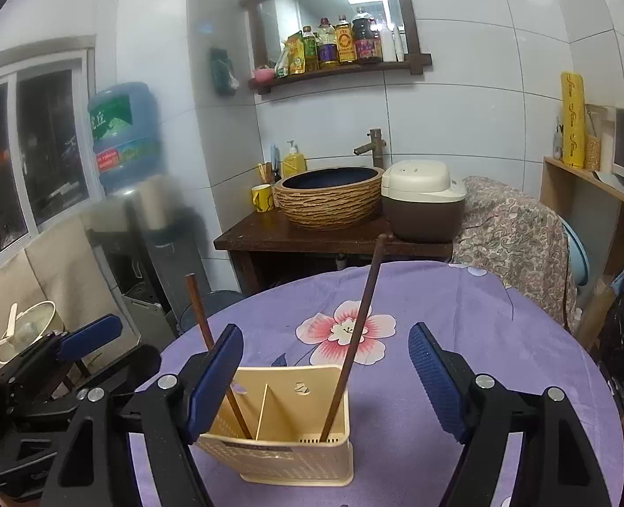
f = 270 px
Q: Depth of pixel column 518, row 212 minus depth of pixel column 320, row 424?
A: I'd say 30.6 cm.
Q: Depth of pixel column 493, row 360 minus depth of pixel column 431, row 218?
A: I'd say -31.6 cm.
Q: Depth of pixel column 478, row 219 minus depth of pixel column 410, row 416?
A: I'd say 39.8 cm.
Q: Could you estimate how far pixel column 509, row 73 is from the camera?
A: The depth is 68.3 cm.
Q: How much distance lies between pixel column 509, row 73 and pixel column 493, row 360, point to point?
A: 108.2 cm
